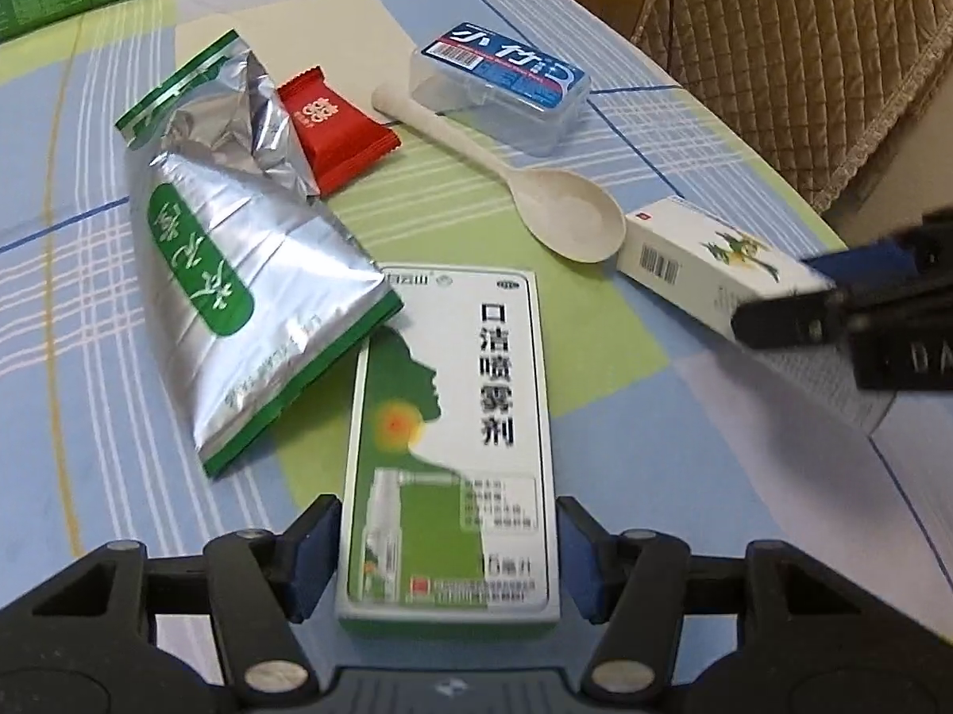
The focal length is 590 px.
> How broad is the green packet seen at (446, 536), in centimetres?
5.1 cm.
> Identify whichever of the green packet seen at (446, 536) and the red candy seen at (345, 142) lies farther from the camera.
The red candy.
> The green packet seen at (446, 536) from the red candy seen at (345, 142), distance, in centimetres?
18.2 cm.
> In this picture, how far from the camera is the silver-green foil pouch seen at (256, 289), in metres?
0.174 m.
